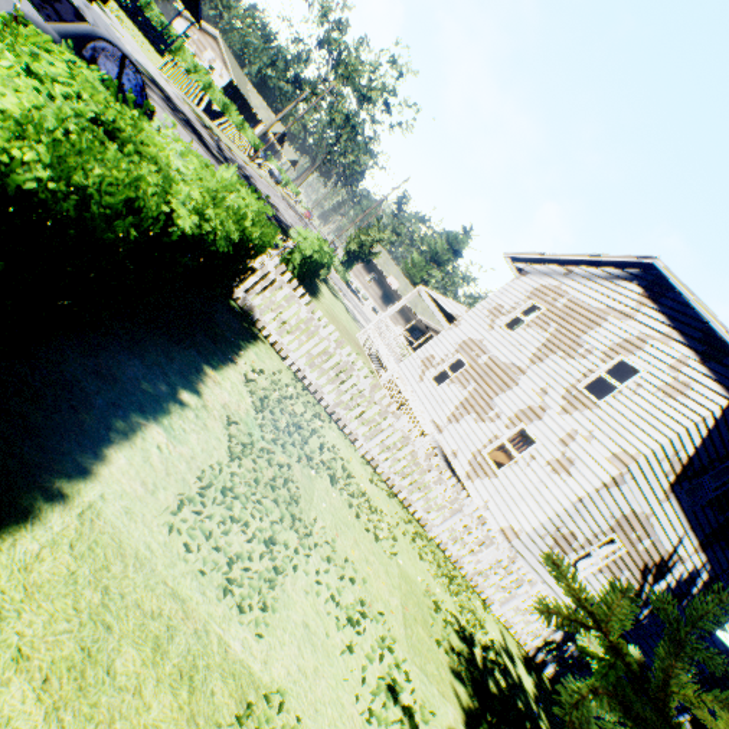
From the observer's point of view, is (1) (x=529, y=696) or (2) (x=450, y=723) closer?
(2) (x=450, y=723)

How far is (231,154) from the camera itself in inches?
1370

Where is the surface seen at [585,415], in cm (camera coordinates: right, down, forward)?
(630, 146, 1369)

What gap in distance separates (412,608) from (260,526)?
3494 mm

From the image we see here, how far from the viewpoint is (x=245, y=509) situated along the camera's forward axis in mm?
4739

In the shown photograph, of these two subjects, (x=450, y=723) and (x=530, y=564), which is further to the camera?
(x=530, y=564)

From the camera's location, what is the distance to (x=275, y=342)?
10135 mm

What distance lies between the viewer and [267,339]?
9690mm

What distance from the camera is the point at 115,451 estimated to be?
3652 millimetres

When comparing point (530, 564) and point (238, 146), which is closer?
point (530, 564)

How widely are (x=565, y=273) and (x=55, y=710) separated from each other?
19583 millimetres

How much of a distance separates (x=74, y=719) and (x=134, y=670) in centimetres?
44

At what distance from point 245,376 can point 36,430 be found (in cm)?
409

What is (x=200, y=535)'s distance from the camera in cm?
390

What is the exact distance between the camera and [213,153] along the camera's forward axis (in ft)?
81.3

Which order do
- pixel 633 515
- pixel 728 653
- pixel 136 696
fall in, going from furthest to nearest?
pixel 728 653 > pixel 633 515 > pixel 136 696

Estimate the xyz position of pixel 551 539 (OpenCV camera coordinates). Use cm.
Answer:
(494, 468, 1272)

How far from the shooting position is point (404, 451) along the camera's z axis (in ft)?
32.8

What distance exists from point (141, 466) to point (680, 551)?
52.6 feet

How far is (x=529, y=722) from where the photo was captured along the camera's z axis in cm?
817

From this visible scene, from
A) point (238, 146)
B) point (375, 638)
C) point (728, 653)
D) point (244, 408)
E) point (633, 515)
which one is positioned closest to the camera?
point (375, 638)

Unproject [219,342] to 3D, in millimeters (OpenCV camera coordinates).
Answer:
(-2327, -359, 7210)

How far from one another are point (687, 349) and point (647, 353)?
0.95 meters
